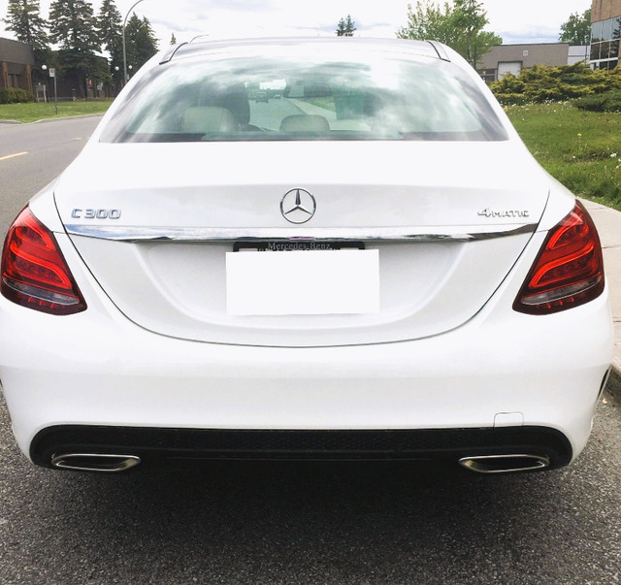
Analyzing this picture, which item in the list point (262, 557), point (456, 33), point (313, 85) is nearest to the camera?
point (262, 557)

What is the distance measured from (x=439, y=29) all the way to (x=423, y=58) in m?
68.8

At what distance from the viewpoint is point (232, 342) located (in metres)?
2.08

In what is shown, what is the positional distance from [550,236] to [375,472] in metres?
0.82

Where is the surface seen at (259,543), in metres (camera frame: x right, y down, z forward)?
(-0.16, 0.79, 2.47)

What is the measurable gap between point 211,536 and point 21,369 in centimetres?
82

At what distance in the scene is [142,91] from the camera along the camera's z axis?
2.89 metres

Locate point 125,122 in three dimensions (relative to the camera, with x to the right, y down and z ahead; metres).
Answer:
(-0.62, -0.57, 2.67)

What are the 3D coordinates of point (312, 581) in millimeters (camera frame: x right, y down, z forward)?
(7, 834, 2281)

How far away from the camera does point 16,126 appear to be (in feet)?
107

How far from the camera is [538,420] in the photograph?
2133mm

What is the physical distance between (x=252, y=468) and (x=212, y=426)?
0.89 feet

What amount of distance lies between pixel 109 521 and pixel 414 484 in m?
1.08

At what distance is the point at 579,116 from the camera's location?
55.0ft

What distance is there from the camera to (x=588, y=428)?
2.28m

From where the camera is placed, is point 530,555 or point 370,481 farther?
point 370,481

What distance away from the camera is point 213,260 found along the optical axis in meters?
2.07

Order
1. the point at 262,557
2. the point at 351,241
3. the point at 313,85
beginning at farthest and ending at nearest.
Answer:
1. the point at 313,85
2. the point at 262,557
3. the point at 351,241

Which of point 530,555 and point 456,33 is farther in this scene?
point 456,33

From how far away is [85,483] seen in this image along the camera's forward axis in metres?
2.90

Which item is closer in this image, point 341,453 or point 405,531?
point 341,453

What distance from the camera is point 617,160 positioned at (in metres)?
11.1

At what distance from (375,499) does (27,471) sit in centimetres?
131
